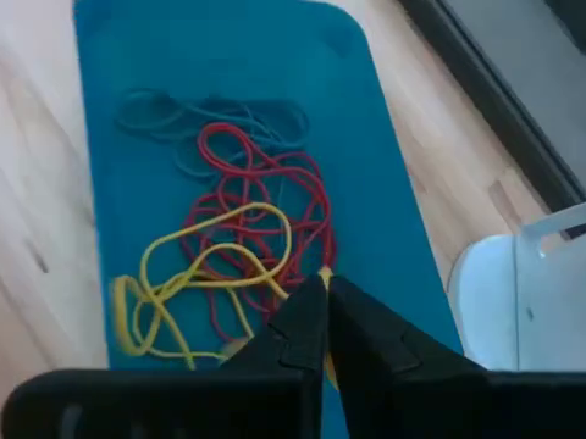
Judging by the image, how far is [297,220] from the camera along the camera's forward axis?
21.5cm

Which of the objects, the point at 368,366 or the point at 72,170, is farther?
the point at 72,170

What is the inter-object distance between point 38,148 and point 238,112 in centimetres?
10.1

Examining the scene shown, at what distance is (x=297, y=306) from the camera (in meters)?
0.084

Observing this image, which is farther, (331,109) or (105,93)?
(331,109)

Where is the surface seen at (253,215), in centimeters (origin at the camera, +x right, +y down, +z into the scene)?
(-2.1, -0.2, 20.5)

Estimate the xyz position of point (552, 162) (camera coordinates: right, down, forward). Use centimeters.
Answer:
(19.9, -4.4, 30.6)

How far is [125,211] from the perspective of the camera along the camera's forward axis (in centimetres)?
18.6

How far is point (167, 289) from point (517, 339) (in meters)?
0.207

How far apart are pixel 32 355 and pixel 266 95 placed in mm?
170

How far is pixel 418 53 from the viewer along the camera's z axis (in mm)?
311

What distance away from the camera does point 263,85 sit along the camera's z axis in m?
0.222

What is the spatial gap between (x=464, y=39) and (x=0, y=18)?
1.009ft

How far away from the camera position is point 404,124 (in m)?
0.281

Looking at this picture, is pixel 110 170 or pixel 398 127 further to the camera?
pixel 398 127

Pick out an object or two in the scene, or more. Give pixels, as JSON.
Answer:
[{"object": "yellow band", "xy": [208, 279]}]

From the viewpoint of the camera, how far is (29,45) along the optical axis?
198mm

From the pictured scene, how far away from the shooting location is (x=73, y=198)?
0.184m
